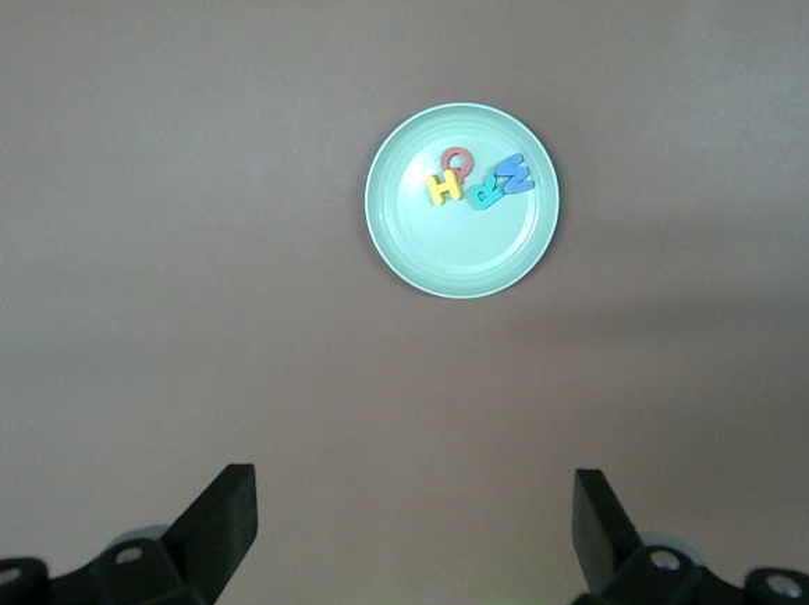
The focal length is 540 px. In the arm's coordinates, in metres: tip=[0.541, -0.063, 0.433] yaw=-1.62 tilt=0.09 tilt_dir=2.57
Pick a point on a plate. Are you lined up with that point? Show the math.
Plate: at (460, 231)
Spot straight below the gripper: (458, 283)
Offset right in the picture: about 0.002 m
Offset up in the picture: about 0.055 m
Picture right, in the arm's axes = (cos(yaw), sin(yaw)) = (cos(-1.62), sin(-1.62)) = (-0.049, -0.999)
Picture up, in the arm's axes = (-sin(yaw), cos(yaw)) = (0.999, -0.049)
Move = offset right * picture right + offset up * picture up = 0.002 * (-0.049, -0.999) + 0.055 * (0.999, -0.049) = (0.055, -0.005) m
New position = tip + move = (0.541, -0.063) + (0.055, -0.005) = (0.596, -0.068) m
Distance to move = sqrt(0.055^2 + (-0.005)^2) = 0.055 m
Lined up (within 0.02 m)? 0.055 >= 0.02, so no
